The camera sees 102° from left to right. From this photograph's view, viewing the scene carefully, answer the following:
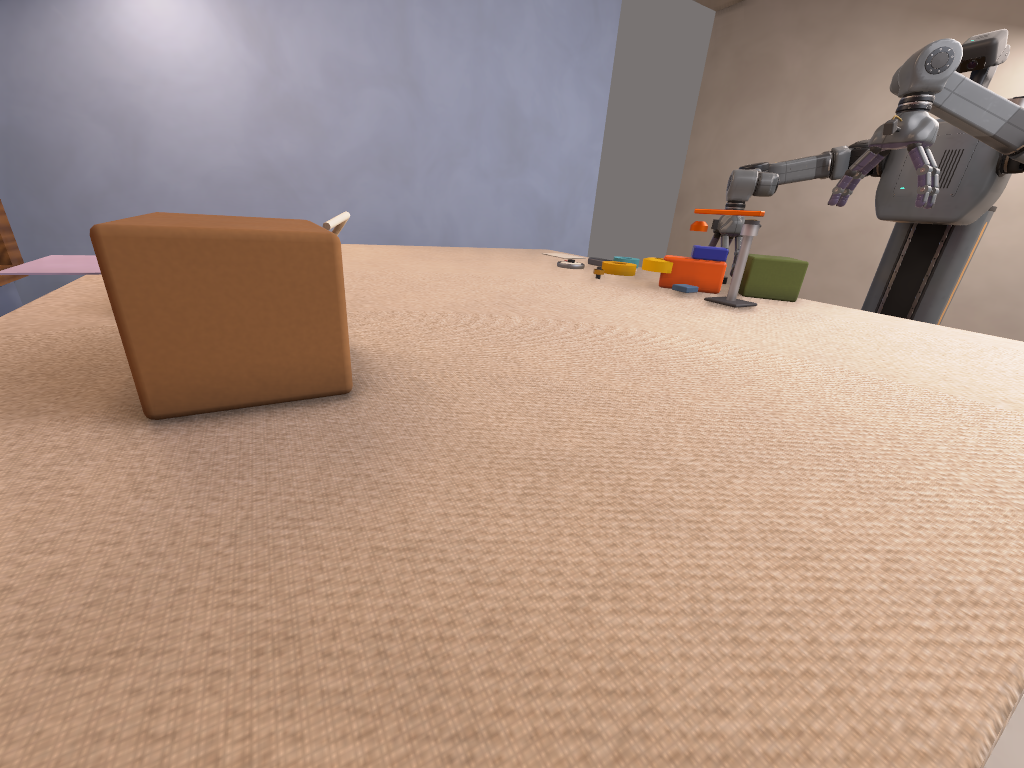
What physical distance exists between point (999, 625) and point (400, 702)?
296mm

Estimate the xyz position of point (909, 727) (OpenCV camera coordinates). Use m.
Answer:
(0.157, 0.136, 0.163)

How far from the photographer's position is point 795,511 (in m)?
0.28

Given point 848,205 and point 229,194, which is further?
point 848,205

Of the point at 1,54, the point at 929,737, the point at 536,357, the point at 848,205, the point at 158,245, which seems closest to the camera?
the point at 929,737

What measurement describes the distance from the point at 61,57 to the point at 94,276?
1.49 metres

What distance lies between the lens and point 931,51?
2.817ft

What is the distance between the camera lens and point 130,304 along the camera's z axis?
29.8 centimetres

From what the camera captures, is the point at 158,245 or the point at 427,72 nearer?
the point at 158,245

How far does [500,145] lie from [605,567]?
8.827ft

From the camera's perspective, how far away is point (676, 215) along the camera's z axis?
3475mm

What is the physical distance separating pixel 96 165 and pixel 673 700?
8.291ft

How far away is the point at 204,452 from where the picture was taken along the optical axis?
300 millimetres

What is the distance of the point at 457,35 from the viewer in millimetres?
2134

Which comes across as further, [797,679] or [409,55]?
[409,55]

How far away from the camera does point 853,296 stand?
2497 mm

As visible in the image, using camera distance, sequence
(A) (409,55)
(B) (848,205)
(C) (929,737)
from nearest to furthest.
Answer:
(C) (929,737) → (A) (409,55) → (B) (848,205)

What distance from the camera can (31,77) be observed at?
1.52 metres

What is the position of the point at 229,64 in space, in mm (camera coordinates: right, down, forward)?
(-1204, -1362, 1760)

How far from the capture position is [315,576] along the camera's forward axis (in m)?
0.21

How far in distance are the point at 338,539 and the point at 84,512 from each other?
14.9 centimetres

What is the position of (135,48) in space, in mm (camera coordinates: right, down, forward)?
(-1473, -1312, 1615)

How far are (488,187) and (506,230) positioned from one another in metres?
0.28
